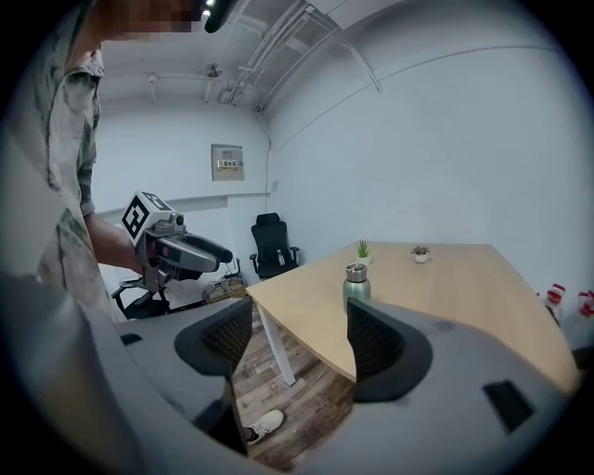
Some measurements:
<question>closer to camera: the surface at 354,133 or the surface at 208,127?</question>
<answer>surface at 354,133</answer>
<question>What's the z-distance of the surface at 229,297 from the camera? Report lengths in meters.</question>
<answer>1.63</answer>
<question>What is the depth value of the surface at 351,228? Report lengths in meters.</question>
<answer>1.32</answer>
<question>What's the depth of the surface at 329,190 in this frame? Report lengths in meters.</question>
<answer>1.44</answer>
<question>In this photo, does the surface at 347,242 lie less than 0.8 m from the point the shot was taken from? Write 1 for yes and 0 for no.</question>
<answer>0</answer>
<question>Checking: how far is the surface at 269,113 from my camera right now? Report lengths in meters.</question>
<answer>2.01</answer>
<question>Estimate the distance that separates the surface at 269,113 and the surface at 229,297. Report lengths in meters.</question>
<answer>3.02</answer>
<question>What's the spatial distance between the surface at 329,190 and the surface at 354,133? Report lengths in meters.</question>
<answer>0.62</answer>
